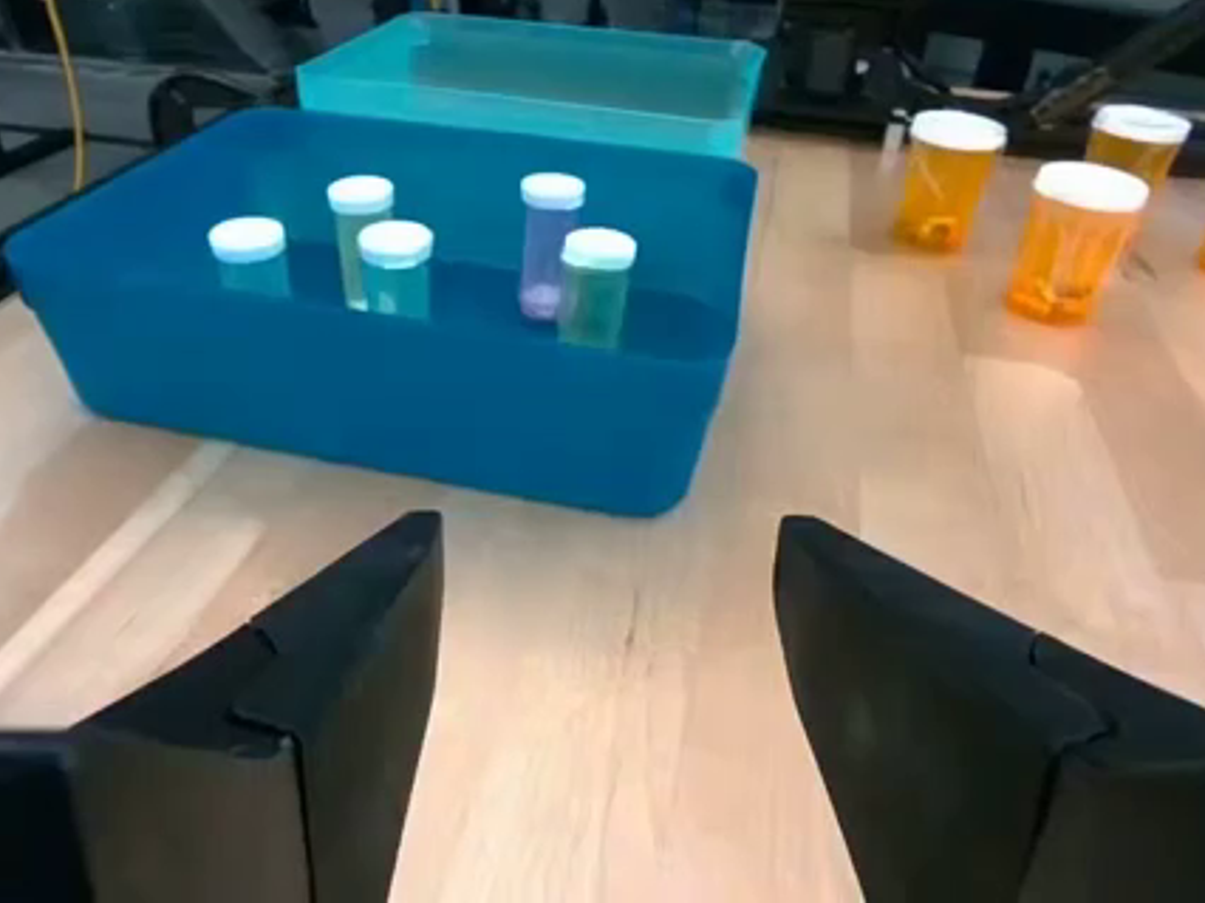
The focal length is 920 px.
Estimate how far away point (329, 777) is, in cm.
6.7
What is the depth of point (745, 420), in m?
0.37
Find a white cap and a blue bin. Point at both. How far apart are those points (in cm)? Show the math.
White cap: pixel (247, 239), depth ≈ 33.9 cm
Blue bin: pixel (453, 397), depth ≈ 30.0 cm
Gap across the image ≈ 9.9 cm
Depth gap = 33.9 − 30.0 = 3.9 cm
Total distance = √(gap across the image² + depth gap²) = √(9.9² + 3.9²) = 10.6 cm
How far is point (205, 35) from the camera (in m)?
2.99
